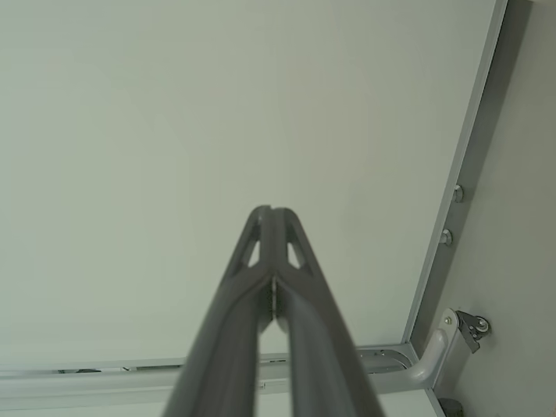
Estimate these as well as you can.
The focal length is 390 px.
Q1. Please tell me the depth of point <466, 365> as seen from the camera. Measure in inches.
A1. About 32.7 inches

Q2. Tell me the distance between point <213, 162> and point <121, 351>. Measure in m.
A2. About 0.508 meters

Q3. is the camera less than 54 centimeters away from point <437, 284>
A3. No

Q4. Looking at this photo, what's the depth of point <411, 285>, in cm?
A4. About 86.7 centimeters

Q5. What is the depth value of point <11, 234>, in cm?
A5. About 67.5 centimeters

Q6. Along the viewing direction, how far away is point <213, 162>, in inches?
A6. About 26.1 inches

